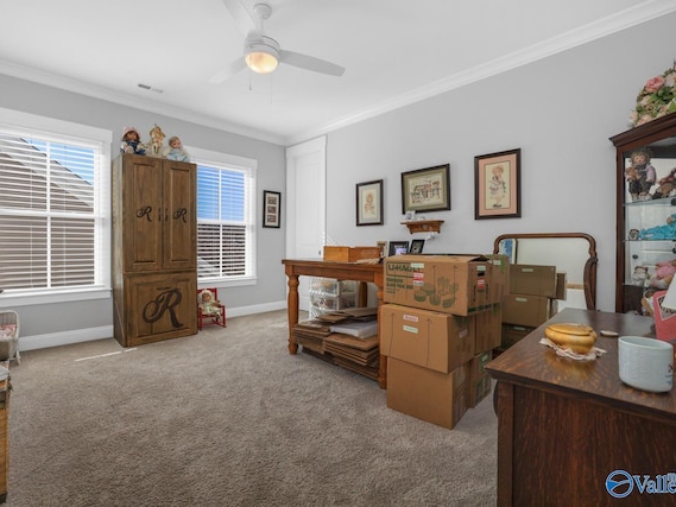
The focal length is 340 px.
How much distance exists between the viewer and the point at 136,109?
4014mm

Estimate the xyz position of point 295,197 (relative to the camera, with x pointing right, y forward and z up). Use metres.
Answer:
(-0.71, 5.63, 0.92)

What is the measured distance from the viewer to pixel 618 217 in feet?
8.55

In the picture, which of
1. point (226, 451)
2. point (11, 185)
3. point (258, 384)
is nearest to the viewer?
point (226, 451)

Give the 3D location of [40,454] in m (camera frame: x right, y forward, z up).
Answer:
(-1.51, 1.70, -1.02)

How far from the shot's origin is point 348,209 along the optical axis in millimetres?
4741

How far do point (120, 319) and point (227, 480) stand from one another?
2.81 metres

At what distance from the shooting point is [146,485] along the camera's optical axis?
1.51 m

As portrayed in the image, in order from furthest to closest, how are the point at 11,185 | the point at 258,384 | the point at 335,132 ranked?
the point at 335,132, the point at 11,185, the point at 258,384

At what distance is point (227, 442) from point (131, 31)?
317 cm

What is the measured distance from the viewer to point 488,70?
3.37m

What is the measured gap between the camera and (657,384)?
795 mm

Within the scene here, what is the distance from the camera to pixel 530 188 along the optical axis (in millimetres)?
3190

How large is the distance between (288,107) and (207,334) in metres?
2.97

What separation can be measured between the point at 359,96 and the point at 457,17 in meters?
1.56

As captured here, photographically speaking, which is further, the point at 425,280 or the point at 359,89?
the point at 359,89

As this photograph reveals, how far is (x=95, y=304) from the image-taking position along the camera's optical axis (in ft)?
12.5

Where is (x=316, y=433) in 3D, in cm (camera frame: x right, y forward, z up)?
(-12, 194, -102)

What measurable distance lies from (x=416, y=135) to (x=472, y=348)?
2669mm

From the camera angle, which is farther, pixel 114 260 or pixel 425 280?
pixel 114 260

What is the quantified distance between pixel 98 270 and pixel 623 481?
15.0ft

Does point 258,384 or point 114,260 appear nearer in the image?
point 258,384

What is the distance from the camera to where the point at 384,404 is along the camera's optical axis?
7.56ft
